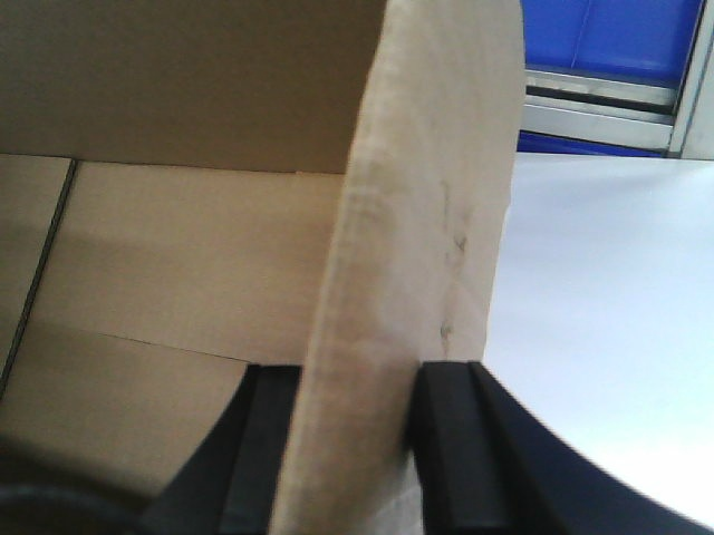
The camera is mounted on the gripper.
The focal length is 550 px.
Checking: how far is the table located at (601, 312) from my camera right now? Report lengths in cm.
Roughly 54.8 cm

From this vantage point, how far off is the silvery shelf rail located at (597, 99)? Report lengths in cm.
Roughly 73.1 cm

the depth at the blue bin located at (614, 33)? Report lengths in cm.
Roughly 69.2 cm

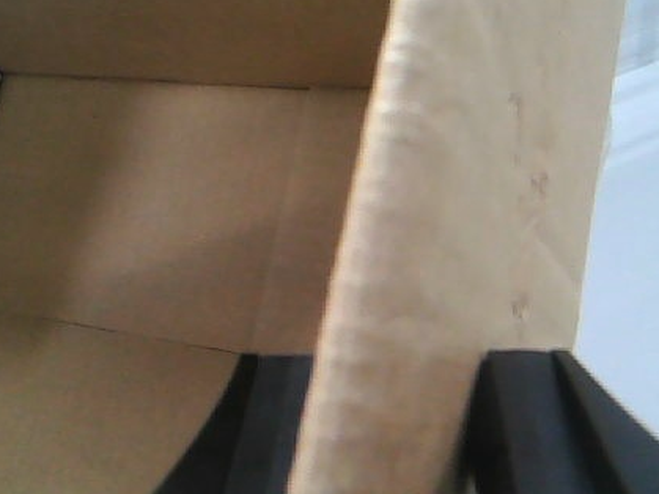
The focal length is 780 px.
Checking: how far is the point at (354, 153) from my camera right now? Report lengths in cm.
Roughly 38.5 cm

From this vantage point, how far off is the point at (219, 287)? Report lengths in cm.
Roughly 37.0 cm

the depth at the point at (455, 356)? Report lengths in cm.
Roughly 9.9 cm

